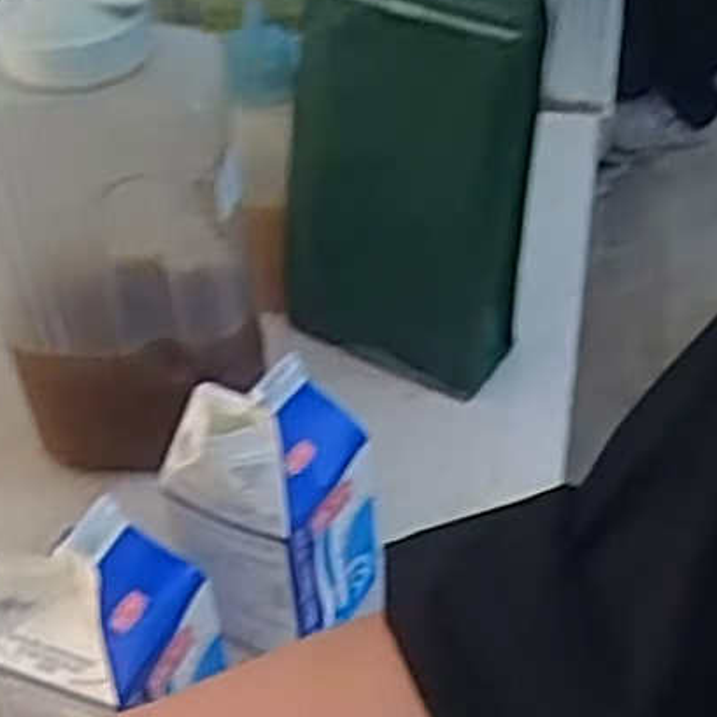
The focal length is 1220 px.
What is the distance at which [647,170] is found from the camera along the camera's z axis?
2.045 metres

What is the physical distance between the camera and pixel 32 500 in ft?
2.232

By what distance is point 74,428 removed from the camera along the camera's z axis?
64.5 centimetres

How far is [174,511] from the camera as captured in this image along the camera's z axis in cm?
54.7

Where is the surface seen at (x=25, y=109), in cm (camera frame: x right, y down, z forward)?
(-14.0, -10.2, 53.6)

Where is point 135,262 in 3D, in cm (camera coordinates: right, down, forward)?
(-11.6, -4.8, 64.8)

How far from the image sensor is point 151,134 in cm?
54.3

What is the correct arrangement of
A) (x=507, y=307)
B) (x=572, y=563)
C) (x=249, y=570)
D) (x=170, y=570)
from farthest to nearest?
(x=507, y=307) > (x=249, y=570) > (x=170, y=570) > (x=572, y=563)

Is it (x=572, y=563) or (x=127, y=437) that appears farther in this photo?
(x=127, y=437)

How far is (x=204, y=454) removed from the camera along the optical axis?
1.639ft

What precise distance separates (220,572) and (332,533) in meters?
0.056

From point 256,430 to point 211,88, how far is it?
162 millimetres

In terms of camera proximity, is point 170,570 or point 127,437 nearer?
point 170,570

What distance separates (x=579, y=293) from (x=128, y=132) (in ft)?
1.156

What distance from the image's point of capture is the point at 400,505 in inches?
26.08

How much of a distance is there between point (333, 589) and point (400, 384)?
17.9 centimetres

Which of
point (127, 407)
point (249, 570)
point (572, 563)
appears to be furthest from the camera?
point (127, 407)

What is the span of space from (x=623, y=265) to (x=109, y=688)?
1444 millimetres

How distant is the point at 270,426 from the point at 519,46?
0.769 ft

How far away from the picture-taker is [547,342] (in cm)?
73.6

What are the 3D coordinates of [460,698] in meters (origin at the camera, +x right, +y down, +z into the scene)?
(0.029, 0.096, 0.336)

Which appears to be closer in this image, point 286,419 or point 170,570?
point 170,570

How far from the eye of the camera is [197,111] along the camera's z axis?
0.561 meters
